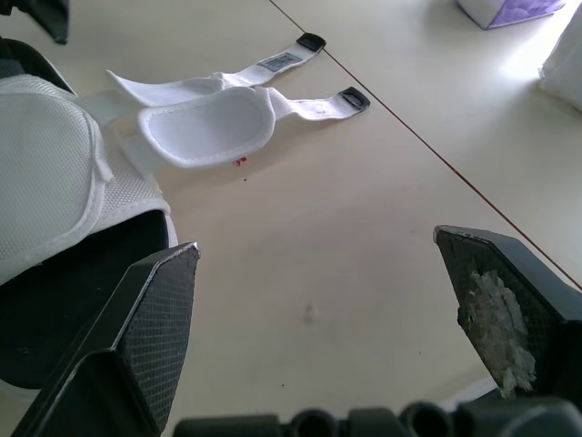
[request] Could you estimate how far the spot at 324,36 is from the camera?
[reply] 34.5 centimeters
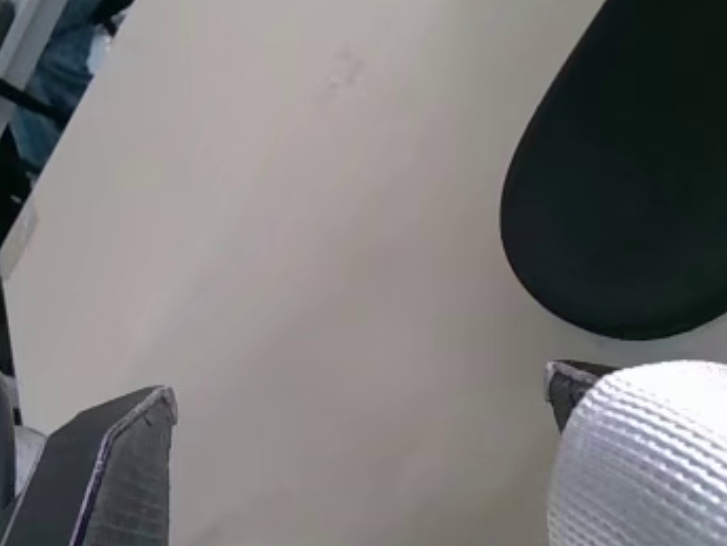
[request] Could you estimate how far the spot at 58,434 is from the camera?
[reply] 8.0 centimeters
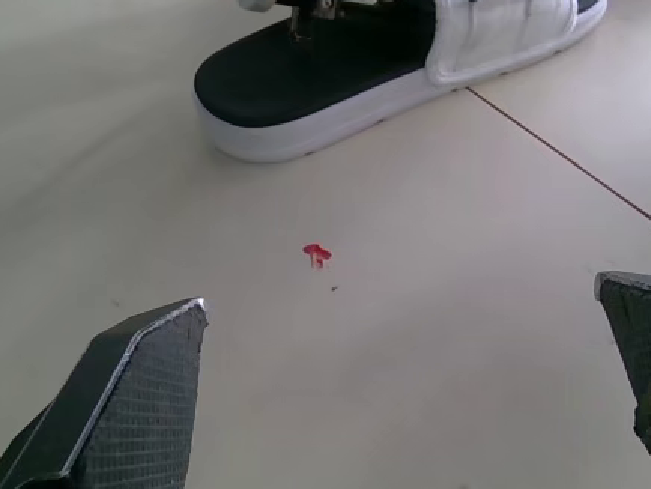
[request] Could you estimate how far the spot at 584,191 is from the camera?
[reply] 28.0 centimeters
